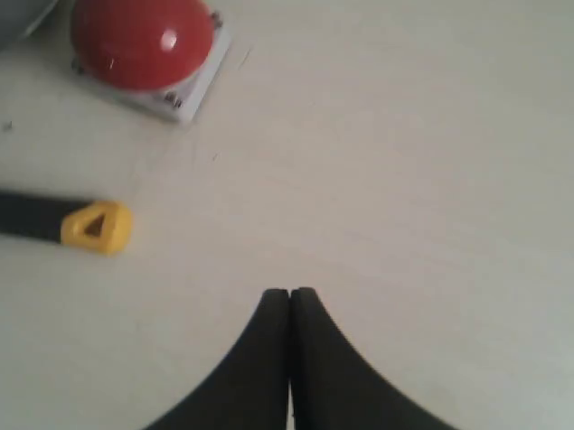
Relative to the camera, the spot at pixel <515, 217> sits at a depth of 310 mm.
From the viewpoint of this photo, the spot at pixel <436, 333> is 295 mm away.
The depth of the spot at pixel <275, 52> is 328 mm.
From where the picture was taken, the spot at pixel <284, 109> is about 320 mm away.
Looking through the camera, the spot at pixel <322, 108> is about 321 mm away.
